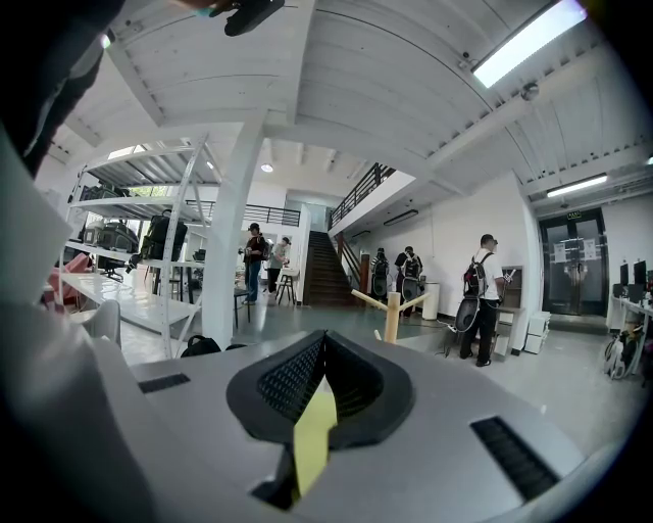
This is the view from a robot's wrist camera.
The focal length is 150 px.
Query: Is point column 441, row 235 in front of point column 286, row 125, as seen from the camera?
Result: No
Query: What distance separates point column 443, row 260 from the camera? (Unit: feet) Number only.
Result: 9.3
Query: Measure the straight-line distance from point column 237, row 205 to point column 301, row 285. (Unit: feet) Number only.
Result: 7.3
